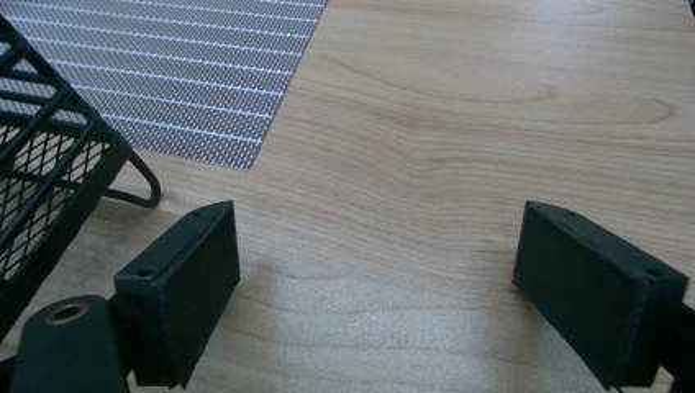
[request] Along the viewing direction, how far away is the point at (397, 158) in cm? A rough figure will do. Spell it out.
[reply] thirteen centimetres
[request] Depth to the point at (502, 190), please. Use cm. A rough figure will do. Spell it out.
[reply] twelve centimetres
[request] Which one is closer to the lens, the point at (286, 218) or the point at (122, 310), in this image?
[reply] the point at (122, 310)
